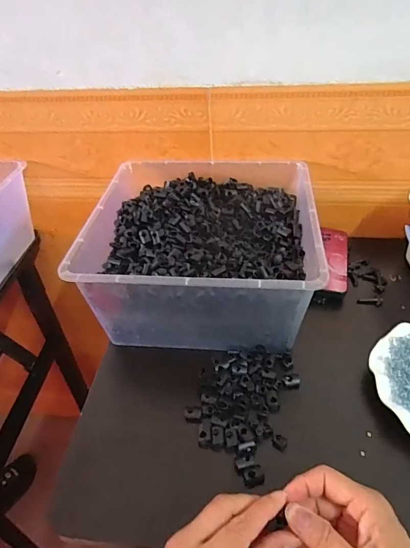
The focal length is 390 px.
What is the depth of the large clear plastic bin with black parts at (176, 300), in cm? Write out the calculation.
Endpoints: (56, 271), (329, 271)
Actual span ≈ 39.2 cm
Apparent span = 329 - 56 = 273 px
Distance = focal length * actual span / apparent span = 390 * 39.2 / 273 = 56.0 cm
